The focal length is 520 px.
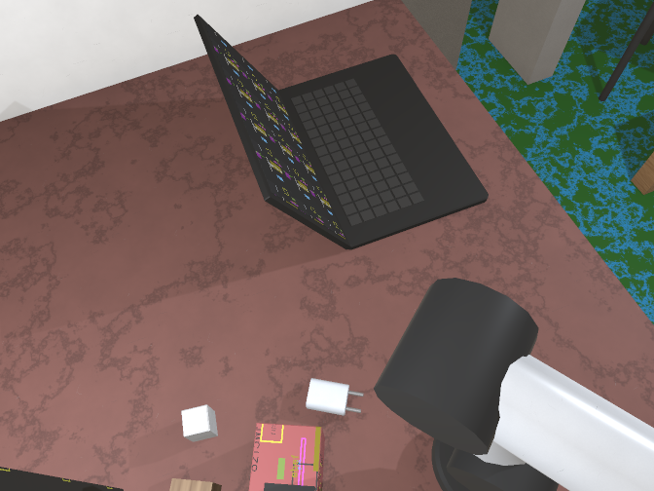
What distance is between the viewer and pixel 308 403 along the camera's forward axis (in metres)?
0.60

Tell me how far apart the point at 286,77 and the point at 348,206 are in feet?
0.96

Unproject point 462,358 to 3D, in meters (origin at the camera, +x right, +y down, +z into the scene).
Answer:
(0.091, 0.075, 0.351)

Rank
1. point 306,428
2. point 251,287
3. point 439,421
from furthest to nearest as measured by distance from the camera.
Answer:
point 251,287 > point 306,428 > point 439,421

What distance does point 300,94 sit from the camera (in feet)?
2.79

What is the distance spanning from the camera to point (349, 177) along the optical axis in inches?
30.09

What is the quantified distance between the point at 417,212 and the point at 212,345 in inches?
13.12

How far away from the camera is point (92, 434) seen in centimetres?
61.3

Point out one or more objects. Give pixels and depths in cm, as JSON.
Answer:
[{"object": "block", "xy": [199, 423], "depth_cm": 57.5}, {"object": "plug", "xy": [330, 396], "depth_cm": 60.2}, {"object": "laptop", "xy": [345, 147], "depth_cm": 79.3}]

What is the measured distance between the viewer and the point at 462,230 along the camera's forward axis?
0.73 meters

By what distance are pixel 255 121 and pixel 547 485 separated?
19.49 inches

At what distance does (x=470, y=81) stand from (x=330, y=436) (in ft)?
6.02

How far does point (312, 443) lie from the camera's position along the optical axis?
0.53 m

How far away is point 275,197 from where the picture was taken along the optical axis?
55.9cm

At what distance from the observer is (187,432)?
0.57m

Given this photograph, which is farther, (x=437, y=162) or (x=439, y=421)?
(x=437, y=162)

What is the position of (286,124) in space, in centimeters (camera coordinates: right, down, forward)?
(-6.1, -18.3, 77.7)
